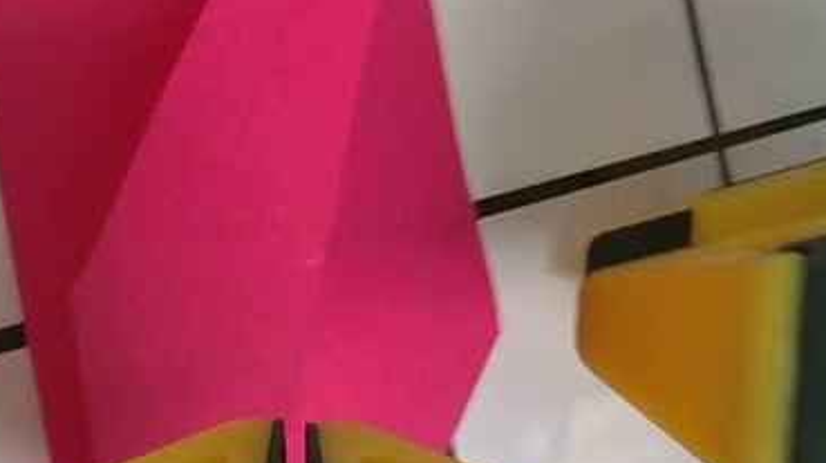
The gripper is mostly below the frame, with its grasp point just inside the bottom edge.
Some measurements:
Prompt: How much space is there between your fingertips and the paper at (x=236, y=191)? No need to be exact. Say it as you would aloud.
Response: Six centimetres.

